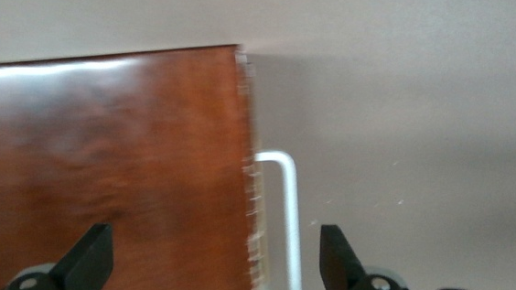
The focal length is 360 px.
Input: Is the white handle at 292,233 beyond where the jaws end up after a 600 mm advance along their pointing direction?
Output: no
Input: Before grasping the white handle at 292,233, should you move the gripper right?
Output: yes
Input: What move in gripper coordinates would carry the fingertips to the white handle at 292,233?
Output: right: 84 mm, down: 136 mm, forward: 309 mm
